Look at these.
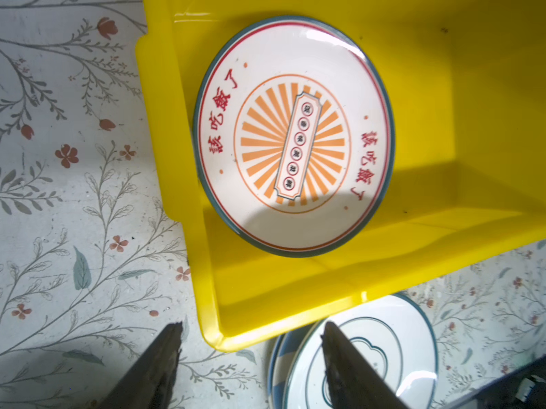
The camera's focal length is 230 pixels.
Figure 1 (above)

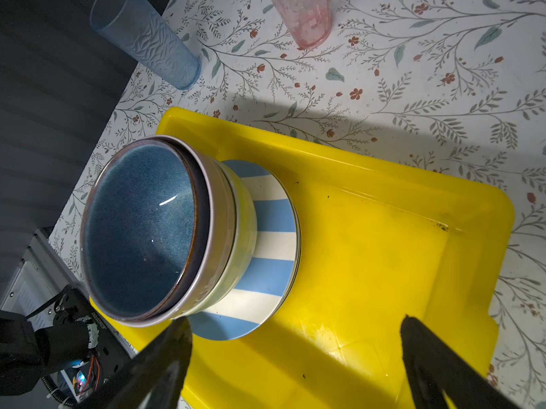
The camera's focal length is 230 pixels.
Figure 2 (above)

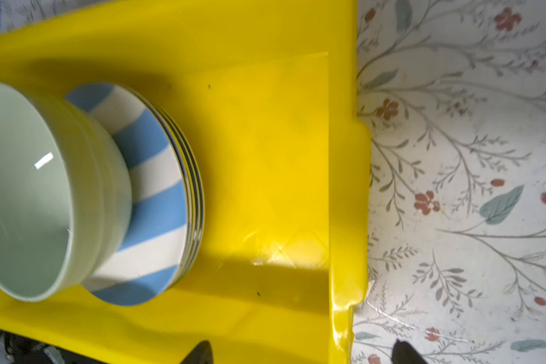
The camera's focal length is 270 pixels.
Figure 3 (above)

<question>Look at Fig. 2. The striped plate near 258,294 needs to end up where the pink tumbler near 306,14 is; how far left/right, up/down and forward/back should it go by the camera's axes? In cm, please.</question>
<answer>5.4 centimetres to the right, then 32.3 centimetres up, then 4.7 centimetres forward</answer>
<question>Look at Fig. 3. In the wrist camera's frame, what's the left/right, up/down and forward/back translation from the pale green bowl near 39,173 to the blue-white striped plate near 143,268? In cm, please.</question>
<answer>9.5 centimetres to the right, then 8.6 centimetres down, then 0.7 centimetres forward</answer>
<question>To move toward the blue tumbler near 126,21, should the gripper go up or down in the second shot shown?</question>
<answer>up</answer>
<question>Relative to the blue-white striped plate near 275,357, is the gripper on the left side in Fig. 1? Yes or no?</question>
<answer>yes</answer>
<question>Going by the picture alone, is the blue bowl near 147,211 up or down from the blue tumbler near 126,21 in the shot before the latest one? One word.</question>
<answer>down</answer>
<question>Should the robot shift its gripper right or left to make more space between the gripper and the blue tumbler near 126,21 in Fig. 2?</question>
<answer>right</answer>
